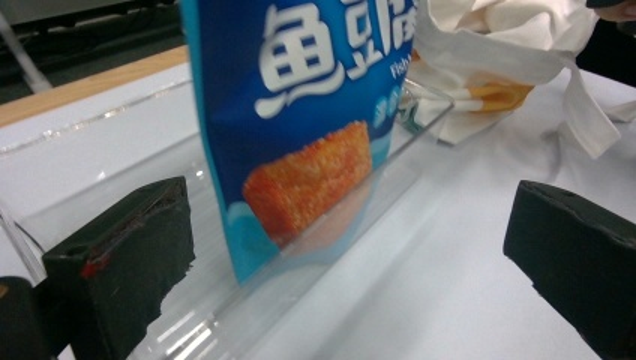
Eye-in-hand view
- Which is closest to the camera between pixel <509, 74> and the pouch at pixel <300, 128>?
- the pouch at pixel <300, 128>
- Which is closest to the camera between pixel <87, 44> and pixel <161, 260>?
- pixel <161, 260>
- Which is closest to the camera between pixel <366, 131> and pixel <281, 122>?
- pixel <281, 122>
